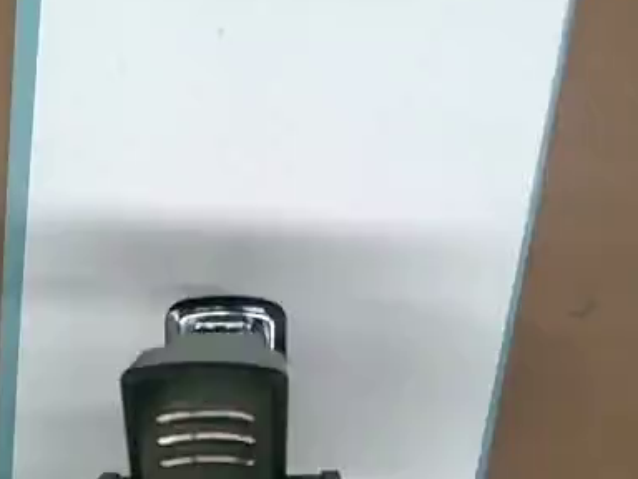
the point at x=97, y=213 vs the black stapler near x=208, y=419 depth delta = 14.6 centimeters
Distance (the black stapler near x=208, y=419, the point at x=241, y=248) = 16.1 centimeters
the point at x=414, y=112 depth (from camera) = 27.6 centimeters
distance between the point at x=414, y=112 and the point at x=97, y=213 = 13.7 centimeters
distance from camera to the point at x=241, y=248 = 26.9 centimeters
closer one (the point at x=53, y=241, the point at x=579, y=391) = The point at x=53, y=241
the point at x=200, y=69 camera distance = 25.9 centimeters
